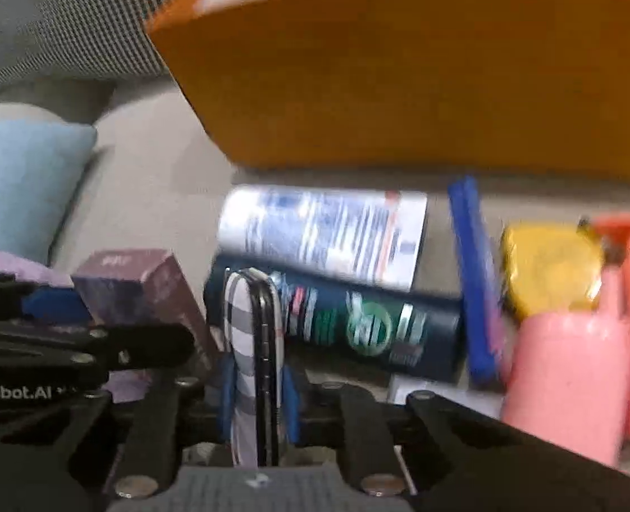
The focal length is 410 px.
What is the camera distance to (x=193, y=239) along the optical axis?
0.298 m

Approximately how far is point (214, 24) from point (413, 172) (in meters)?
0.148

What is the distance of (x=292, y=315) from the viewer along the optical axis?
0.201m

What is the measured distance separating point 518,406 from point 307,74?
0.184 m

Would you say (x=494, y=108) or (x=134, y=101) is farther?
(x=134, y=101)

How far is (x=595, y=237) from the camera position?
0.187 metres

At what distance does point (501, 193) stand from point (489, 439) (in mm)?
196

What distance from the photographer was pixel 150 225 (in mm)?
321

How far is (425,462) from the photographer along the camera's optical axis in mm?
74

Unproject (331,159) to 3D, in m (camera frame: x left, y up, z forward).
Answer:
(-0.011, 0.061, 0.266)

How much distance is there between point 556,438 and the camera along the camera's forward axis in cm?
13.1

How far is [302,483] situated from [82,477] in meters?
0.038

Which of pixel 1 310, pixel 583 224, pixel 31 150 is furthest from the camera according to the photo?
pixel 31 150

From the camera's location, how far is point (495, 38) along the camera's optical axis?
6.43 inches

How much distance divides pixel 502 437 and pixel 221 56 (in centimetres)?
21.3

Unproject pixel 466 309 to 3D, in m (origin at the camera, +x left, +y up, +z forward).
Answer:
(-0.067, -0.023, 0.179)

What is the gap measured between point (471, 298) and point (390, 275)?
0.055 metres

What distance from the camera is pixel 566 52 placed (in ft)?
0.509

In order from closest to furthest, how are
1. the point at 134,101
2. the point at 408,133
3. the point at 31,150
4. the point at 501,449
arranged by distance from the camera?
the point at 501,449, the point at 408,133, the point at 31,150, the point at 134,101

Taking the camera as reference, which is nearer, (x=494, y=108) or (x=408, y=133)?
(x=494, y=108)

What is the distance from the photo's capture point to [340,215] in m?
0.237

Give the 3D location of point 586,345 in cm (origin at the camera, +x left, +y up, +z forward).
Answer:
(-11.0, -3.4, 14.2)

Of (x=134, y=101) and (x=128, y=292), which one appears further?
(x=134, y=101)
